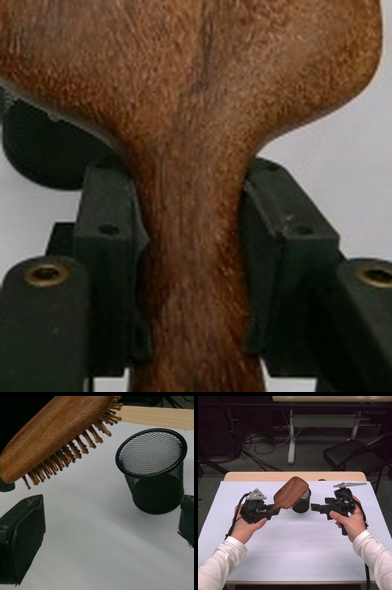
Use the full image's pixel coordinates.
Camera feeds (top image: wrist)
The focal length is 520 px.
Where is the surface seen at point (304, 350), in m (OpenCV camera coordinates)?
(0.018, 0.025, 0.086)

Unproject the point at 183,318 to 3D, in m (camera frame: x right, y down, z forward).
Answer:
(-0.002, 0.021, 0.088)

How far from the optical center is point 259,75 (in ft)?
0.335

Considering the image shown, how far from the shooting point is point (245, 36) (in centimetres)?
10.2

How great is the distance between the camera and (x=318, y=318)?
0.080 meters

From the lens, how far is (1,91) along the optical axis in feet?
0.815

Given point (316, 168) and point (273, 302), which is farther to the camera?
point (316, 168)

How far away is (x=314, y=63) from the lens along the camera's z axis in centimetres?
10.6

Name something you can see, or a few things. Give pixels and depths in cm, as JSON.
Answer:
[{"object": "brush", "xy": [192, 259], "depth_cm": 9.1}]

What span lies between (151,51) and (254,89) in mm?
21

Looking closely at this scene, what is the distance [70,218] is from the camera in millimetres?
279

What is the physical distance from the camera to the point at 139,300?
0.089 meters

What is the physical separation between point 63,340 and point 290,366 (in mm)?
43

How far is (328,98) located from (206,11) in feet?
0.102

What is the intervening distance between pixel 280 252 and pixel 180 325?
0.070ft

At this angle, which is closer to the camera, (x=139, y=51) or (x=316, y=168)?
(x=139, y=51)

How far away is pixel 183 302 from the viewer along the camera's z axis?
0.089 m

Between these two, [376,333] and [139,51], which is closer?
[376,333]
